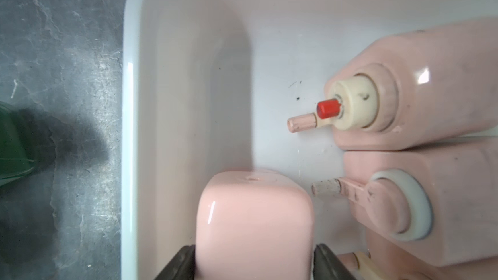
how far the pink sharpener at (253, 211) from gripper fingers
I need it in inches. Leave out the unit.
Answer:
1.1
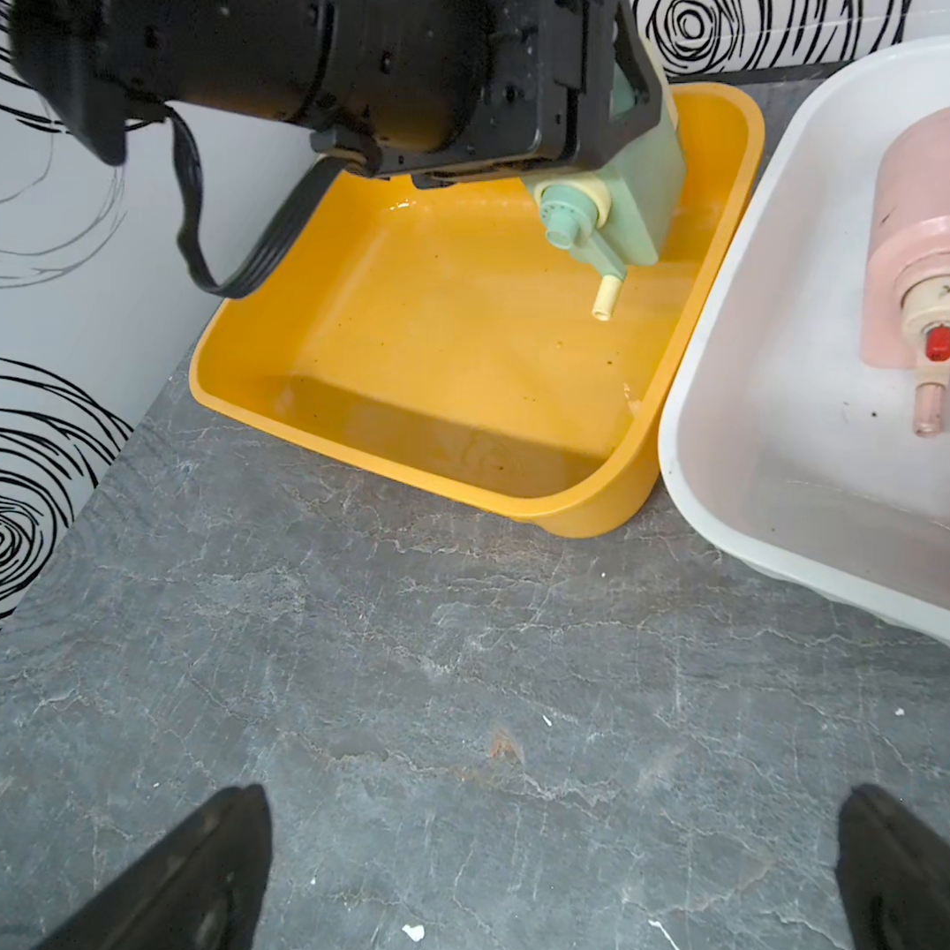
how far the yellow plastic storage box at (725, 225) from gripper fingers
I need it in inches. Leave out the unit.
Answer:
9.9
